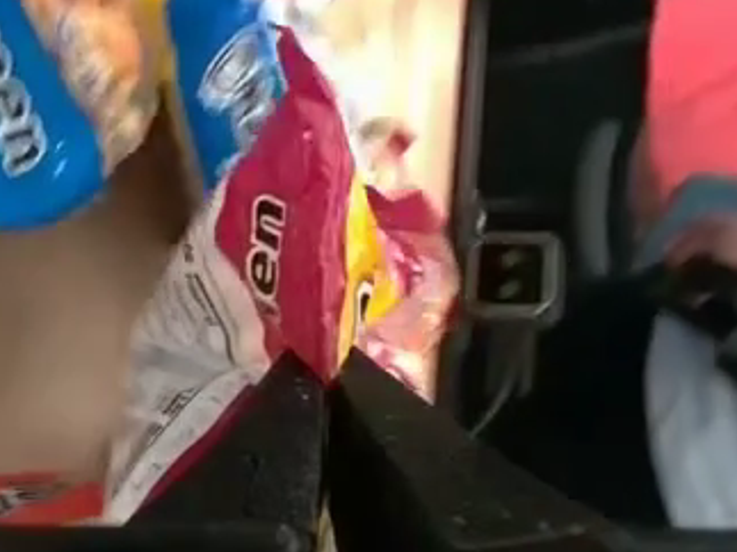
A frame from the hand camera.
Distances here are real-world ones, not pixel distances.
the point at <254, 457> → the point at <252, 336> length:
4.4cm
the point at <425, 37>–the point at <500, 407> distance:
21.0cm
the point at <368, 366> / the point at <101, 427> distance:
12.3cm
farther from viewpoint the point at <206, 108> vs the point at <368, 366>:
The point at <206, 108>
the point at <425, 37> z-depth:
42.3cm
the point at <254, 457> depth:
7.0cm
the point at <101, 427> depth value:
19.3cm
